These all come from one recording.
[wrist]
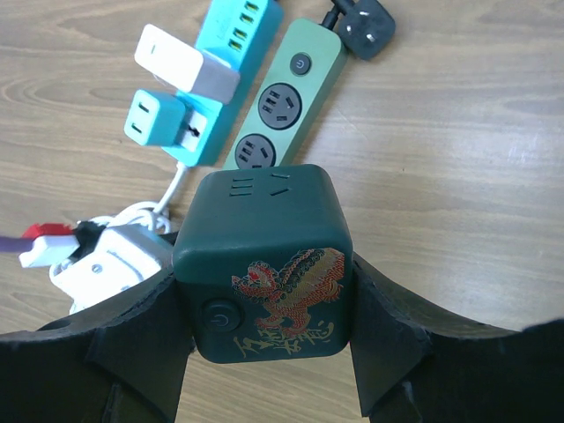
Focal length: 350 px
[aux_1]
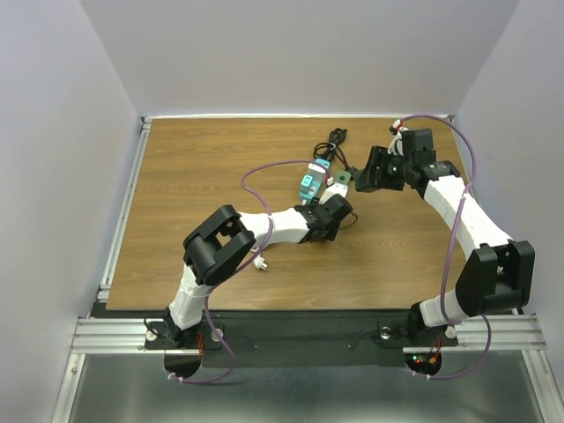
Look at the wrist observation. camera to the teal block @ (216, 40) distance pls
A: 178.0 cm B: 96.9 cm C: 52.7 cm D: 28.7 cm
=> D: 28.7 cm
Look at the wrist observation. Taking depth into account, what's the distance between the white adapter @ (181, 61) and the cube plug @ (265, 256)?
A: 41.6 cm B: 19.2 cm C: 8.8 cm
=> B: 19.2 cm
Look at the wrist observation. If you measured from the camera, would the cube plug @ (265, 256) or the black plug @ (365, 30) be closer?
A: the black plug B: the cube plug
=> B: the cube plug
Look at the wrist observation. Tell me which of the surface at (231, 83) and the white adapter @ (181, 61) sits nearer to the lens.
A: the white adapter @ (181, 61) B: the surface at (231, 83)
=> A: the white adapter @ (181, 61)
